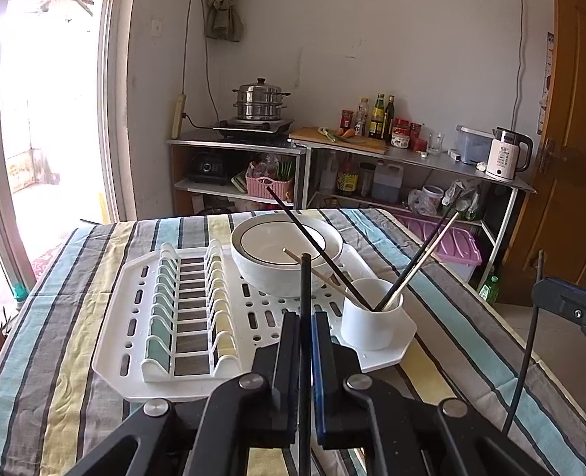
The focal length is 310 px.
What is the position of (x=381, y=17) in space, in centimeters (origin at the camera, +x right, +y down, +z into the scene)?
(47.5, -123.8, 134.3)

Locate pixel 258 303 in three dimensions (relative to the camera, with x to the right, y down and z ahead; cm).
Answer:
(-4.7, 8.9, 41.5)

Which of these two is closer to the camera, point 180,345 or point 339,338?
point 180,345

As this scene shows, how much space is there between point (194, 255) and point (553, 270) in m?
1.891

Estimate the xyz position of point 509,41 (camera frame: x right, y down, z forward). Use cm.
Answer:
(121.6, -113.5, 115.7)

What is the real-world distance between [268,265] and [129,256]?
29.0 centimetres

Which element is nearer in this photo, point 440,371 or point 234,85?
point 440,371

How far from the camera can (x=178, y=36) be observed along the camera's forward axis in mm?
1252

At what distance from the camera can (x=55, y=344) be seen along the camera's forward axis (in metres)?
0.298

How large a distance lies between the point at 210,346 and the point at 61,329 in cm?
22.6

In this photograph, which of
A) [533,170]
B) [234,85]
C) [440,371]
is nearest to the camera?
[440,371]

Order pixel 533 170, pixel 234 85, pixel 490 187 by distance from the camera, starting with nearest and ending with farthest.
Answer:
pixel 533 170, pixel 490 187, pixel 234 85

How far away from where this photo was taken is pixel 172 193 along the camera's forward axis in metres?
1.624

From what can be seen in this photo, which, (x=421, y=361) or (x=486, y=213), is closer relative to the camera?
(x=421, y=361)

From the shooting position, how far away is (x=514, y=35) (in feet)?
3.679

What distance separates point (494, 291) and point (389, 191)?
791 mm

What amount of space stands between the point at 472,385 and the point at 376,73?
1652 mm

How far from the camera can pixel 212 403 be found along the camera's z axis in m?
0.070

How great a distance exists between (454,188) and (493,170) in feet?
0.994

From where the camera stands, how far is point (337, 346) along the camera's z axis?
9.8 cm

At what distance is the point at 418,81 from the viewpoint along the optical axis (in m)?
1.452

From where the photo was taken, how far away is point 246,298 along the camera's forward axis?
0.423 m

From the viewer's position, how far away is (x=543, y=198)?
1179mm
